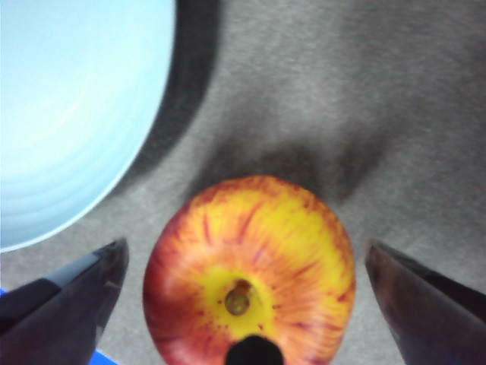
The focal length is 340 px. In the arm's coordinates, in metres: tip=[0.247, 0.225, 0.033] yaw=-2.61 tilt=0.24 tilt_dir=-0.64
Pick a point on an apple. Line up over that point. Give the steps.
Apple: pixel (250, 266)
Spot straight below the gripper: (248, 247)
Error right in the image ≈ 0.003 m
Error up in the image ≈ 0.007 m (as if seen from straight overhead; perspective puts the point's pixel below the landing spot)
Image right, in the arm's axes = (cos(yaw), sin(yaw)) = (cos(-2.61), sin(-2.61)) = (-0.862, -0.507)
Image up, in the arm's axes = (-sin(yaw), cos(yaw)) = (0.507, -0.862)
Move = error right × image right + error up × image up = 0.003 × (-0.862, -0.507) + 0.007 × (0.507, -0.862) = (0.001, -0.008) m
Target = tip + move = (0.247, 0.225) + (0.001, -0.008) = (0.248, 0.217) m
Distance to move = √(0.001² + (-0.008)²) = 0.008 m
Lined up to begin with (within 0.02 m)? 0.008 < 0.02, so yes
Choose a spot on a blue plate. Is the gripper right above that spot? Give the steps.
Blue plate: pixel (69, 106)
Spot straight below the gripper: (248, 247)
Error right in the image ≈ -0.082 m
Error up in the image ≈ 0.054 m
Image right, in the arm's axes = (cos(yaw), sin(yaw)) = (cos(-2.61), sin(-2.61)) = (-0.862, -0.507)
Image up, in the arm's axes = (-sin(yaw), cos(yaw)) = (0.507, -0.862)
Move = error right × image right + error up × image up = -0.082 × (-0.862, -0.507) + 0.054 × (0.507, -0.862) = (0.098, -0.005) m
Target = tip + move = (0.247, 0.225) + (0.098, -0.005) = (0.345, 0.220) m
Distance to move = √(0.098² + (-0.005)²) = 0.098 m
Lined up (within 0.02 m)? 0.098 ≥ 0.02, so no
